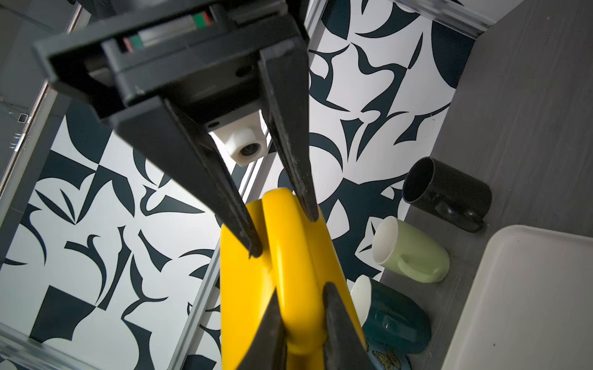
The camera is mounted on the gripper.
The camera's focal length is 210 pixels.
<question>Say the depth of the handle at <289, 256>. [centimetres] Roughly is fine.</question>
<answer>8</answer>
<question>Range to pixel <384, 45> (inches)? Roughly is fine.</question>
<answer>23</answer>
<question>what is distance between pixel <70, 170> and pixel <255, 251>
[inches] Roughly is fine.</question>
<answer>31</answer>
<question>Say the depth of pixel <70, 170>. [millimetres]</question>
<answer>569</answer>
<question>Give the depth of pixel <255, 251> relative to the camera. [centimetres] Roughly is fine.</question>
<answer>10</answer>
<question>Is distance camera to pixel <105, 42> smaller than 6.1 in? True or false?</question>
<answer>True</answer>
